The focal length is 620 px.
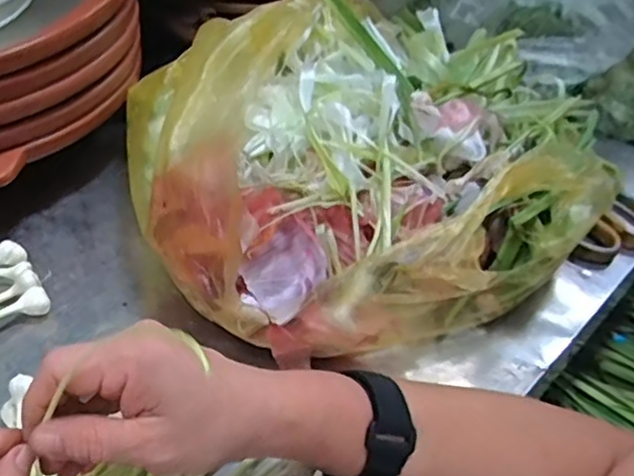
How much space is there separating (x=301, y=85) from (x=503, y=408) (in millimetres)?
293

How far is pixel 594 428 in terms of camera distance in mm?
382

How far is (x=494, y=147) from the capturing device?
1.770 feet

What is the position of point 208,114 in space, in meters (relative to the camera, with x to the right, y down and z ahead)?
(-0.083, -0.089, 0.469)

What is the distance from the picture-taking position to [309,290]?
1.329 feet

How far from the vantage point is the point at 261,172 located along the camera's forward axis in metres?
0.482

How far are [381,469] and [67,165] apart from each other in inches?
17.85

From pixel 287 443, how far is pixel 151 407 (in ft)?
0.233

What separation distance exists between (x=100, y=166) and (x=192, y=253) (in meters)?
0.267

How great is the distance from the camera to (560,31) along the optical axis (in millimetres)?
750

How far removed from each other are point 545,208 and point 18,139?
1.384ft

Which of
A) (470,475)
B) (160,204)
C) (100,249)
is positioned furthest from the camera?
(100,249)

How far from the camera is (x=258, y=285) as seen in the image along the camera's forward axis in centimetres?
43.1

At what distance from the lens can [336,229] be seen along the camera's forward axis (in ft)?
1.540

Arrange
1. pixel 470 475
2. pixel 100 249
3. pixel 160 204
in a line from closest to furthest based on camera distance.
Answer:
pixel 470 475 → pixel 160 204 → pixel 100 249

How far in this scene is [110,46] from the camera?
24.41 inches

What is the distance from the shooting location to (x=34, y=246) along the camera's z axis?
1.732 feet

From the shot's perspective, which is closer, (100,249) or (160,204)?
(160,204)

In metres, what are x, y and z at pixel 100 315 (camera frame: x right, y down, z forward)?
(-0.176, 0.062, 0.476)

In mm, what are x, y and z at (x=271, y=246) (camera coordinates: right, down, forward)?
(-35, 7, 449)

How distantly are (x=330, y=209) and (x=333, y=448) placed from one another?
0.204m

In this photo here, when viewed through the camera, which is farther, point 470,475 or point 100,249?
point 100,249
